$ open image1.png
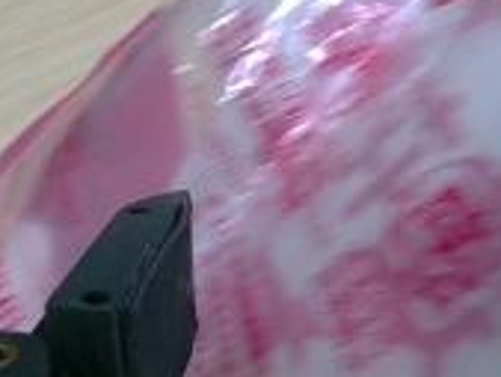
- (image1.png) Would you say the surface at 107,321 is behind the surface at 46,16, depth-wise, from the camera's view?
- no
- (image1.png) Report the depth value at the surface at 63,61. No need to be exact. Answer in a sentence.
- That's 27 cm.
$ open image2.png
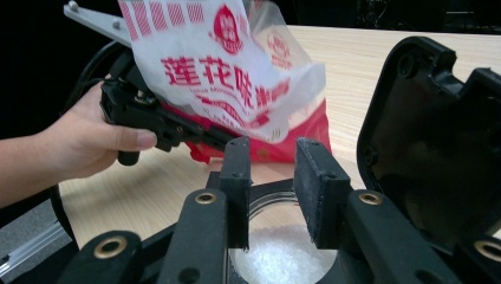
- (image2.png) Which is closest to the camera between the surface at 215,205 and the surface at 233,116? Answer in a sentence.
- The closer one is the surface at 215,205.
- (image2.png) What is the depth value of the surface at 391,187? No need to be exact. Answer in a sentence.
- The camera is 12 cm from the surface at 391,187.
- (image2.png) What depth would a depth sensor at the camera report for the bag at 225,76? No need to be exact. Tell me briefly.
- 18 cm or so.
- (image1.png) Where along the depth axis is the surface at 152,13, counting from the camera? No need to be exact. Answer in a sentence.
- It's roughly 28 cm from the lens.
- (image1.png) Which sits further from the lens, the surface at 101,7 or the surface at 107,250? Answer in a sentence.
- I'd go with the surface at 101,7.
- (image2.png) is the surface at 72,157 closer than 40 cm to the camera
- yes
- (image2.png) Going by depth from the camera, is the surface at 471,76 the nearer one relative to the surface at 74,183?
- yes
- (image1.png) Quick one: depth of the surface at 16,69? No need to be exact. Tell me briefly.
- 27 cm from the camera.
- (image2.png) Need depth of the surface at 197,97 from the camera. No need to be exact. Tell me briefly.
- Maybe 20 cm.
